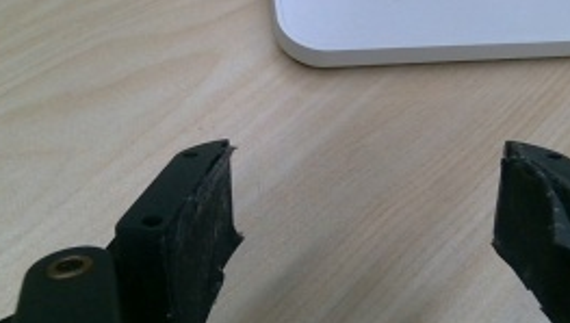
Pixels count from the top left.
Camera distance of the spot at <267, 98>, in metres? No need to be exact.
roughly 0.15 metres

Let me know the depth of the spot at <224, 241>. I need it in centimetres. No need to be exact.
roughly 10 centimetres

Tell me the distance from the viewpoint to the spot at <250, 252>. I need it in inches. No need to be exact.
roughly 5 inches

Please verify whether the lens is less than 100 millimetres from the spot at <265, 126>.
no

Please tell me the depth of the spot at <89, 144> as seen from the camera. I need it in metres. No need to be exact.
roughly 0.14 metres

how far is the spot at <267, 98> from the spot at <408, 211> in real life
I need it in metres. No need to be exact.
roughly 0.06 metres

